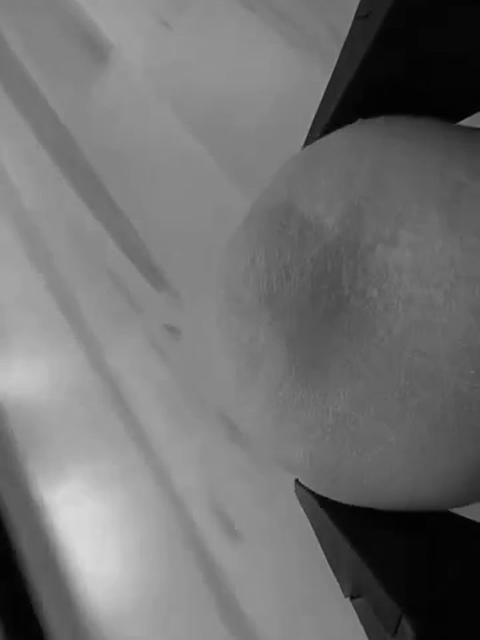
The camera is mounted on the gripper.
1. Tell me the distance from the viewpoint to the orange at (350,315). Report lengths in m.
0.071
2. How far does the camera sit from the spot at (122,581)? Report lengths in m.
0.157
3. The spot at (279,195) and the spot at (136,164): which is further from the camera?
spot at (136,164)
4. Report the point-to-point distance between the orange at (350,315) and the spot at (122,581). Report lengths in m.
0.147
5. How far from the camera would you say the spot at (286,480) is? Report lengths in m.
0.131
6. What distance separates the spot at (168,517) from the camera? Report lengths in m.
0.151
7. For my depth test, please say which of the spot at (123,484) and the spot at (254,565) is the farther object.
spot at (123,484)
